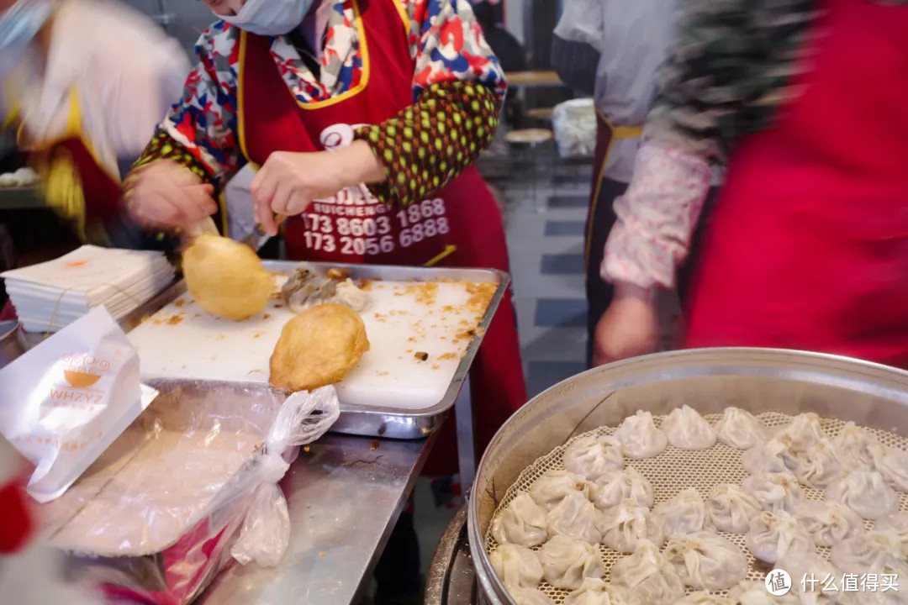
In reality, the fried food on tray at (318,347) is 3.3 inches wide.
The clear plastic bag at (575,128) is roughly 8.4 inches across.
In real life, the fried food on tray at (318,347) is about 4.6 inches long.
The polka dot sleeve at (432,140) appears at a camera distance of 42.7 inches.
